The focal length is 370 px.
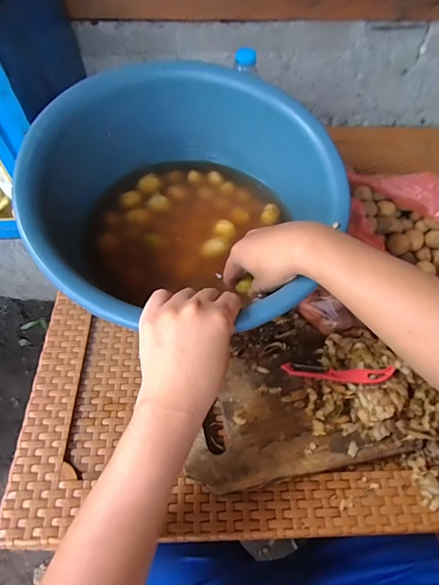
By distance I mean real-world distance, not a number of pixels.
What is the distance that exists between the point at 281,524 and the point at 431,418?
224 millimetres

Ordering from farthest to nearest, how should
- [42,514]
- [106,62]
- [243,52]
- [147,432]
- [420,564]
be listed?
1. [106,62]
2. [243,52]
3. [420,564]
4. [42,514]
5. [147,432]

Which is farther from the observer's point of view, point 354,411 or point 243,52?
point 243,52

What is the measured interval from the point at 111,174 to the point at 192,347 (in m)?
0.37

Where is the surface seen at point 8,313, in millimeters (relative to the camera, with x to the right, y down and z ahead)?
(-800, 82, 1410)

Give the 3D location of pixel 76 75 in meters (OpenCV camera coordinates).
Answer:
(-0.281, -0.428, 0.733)

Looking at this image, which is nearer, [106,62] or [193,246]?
[193,246]

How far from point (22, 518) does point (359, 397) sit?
0.41m

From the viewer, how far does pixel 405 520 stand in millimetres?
409

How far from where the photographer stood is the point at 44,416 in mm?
471

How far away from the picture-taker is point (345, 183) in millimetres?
468

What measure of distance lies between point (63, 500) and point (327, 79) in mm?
915

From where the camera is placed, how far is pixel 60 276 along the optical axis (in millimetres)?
378

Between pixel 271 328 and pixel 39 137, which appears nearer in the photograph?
pixel 39 137

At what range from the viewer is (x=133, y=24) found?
2.404 feet

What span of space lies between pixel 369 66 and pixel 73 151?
26.72 inches

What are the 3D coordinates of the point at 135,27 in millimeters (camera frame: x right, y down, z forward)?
(-167, -525, 738)

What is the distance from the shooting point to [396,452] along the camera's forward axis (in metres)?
0.44

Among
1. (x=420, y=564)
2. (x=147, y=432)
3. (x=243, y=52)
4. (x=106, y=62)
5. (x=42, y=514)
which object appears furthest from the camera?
(x=106, y=62)

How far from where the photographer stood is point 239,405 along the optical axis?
466mm

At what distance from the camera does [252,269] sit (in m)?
0.42

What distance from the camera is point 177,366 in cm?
33.4

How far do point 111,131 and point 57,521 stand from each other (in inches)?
20.17
